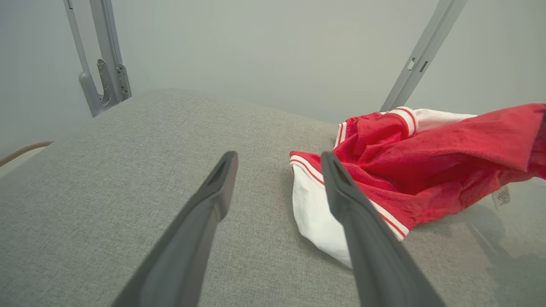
Looking at this photo, what's the depth of pixel (90, 277)? Reply in plain English.
=> It's 15.9 cm away.
At what distance from the camera does pixel (190, 222) appear? Reply in plain English.
=> 6.9 cm.
Is pixel (380, 33) nearer the camera than pixel (312, 98), or is it the reverse? Reply in plain English.
=> Pixel (380, 33) is closer to the camera.
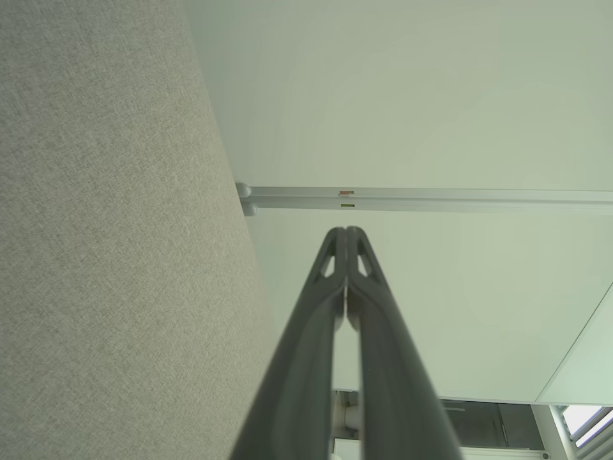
Looking at this photo, what's the depth of pixel (171, 274)? Reply in plain English.
=> It's 29.3 cm away.
At what distance from the camera does pixel (103, 214) appear? Reply in plain English.
=> 22.0 cm.
Is pixel (398, 84) nearer the camera than pixel (144, 199), or is it the reverse? Reply in plain English.
=> Pixel (144, 199) is closer to the camera.
